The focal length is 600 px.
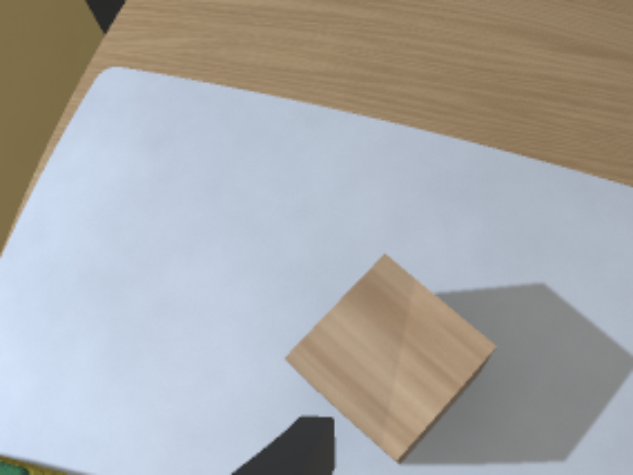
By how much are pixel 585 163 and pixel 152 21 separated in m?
0.259

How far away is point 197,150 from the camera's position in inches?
11.65

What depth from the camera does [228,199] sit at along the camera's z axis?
0.925 ft

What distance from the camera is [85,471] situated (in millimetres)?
241

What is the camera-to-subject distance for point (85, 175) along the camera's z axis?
301mm

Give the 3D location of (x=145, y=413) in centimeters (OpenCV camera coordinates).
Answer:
(-7.6, 7.4, 24.7)

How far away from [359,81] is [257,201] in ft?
0.269

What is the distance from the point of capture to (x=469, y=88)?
0.289 m

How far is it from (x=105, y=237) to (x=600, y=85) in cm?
26.2

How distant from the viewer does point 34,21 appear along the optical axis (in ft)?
2.107

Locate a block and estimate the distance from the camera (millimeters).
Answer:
(391, 357), 192 millimeters

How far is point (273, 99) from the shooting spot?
0.302 meters

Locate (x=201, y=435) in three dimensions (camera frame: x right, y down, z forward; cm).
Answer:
(-5.0, 8.2, 24.0)

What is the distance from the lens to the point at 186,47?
1.072 feet
